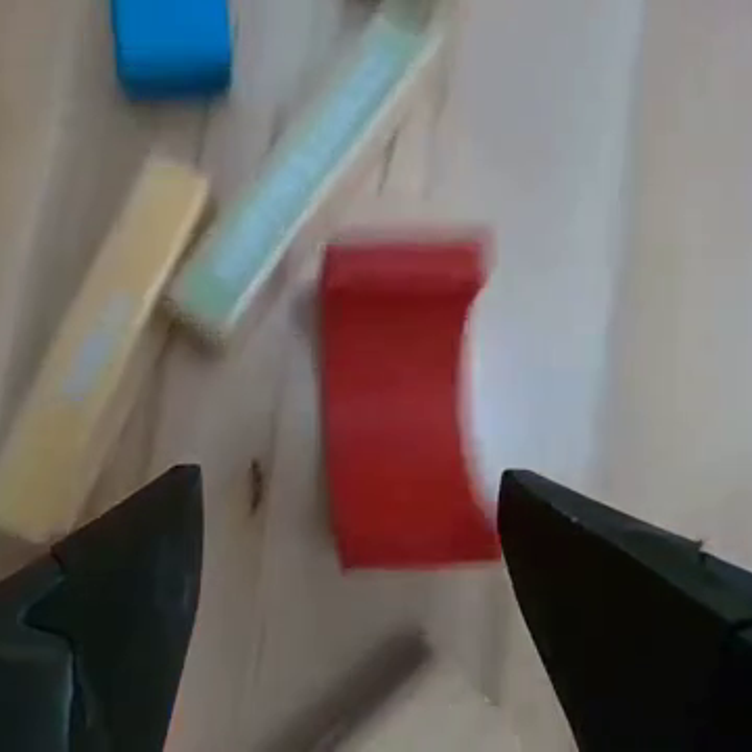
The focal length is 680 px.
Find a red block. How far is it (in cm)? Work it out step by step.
Location: (400, 397)
Endpoints: (321, 404), (463, 399)
Size in pixels = sqrt((463 - 321)**2 + (404 - 399)**2) = 142 px
True size ~ 2.8 cm
Distance = focal length * true size / size in pixels = 680 * 2.8 / 142 = 13.4 cm
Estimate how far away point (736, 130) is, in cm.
16.2
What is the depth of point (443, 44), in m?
0.163
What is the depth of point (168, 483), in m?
0.098
